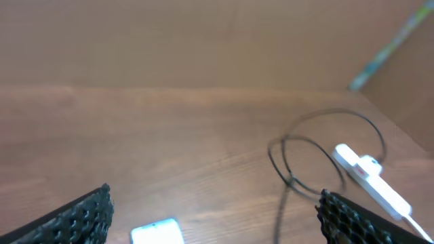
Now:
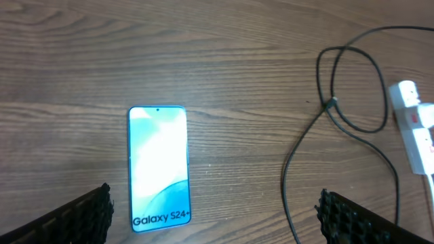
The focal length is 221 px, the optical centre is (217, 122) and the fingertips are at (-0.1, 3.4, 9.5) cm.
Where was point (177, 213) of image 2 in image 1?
out of view
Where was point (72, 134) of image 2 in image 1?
out of view
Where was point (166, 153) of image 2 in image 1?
out of view
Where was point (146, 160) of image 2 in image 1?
out of view
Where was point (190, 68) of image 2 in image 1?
[174, 188]
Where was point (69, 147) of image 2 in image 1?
out of view
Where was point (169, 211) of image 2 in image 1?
out of view
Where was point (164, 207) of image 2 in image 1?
out of view
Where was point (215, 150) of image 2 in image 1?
out of view
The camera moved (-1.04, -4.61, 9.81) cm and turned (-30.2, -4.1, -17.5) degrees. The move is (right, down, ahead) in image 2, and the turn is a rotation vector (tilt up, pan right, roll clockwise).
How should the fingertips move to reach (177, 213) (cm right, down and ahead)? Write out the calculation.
Same point in image 1: out of view, so can't triangulate
Estimated depth ≈ 28.6 cm
Right of the camera = (x - centre x) * depth / focal length = (177 - 217) * 28.6 / 221 = -5.2 cm
Down from the camera = (y - centre y) * depth / focal length = (213 - 122) * 28.6 / 221 = 11.8 cm
From the fingertips = (right, down, depth) - fingertips = (-5.2, 11.8, 28.6) - (-0.1, 3.4, 9.5) = (-5.1, 8.4, 19.1) cm
Between the fingers? no
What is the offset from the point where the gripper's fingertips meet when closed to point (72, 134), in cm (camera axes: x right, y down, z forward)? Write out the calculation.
Same point in image 1: out of view, so can't triangulate
Estimated depth ≈ 26.5 cm
Right of the camera ≈ -17.6 cm
Down from the camera ≈ 1.5 cm
From the fingertips = (right, down, depth) - fingertips = (-17.6, 1.5, 26.5) - (-0.1, 3.4, 9.5) = (-17.5, -1.9, 17.0) cm
Between the fingers? no
